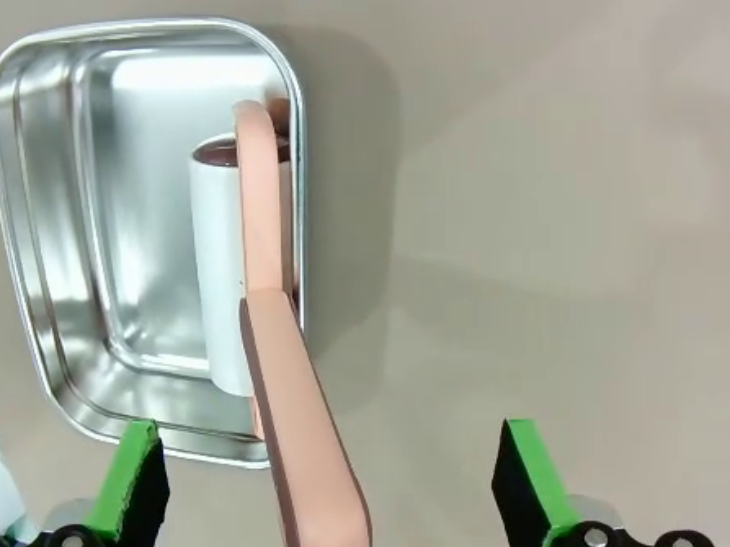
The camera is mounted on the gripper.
Which has the larger distance to the camera, the point at (543, 531) or the point at (585, 333)? The point at (585, 333)
Checking: how far is the point at (521, 106) from my camera right now (m)? 0.226 m
How far off is the point at (46, 177) from whoever took this picture (m)? 0.231 m
How far is the point at (675, 276) from me, looking through this camera (m)? 0.247 m
Is it the point at (195, 453) or the point at (660, 59) that's closer to the camera? The point at (660, 59)
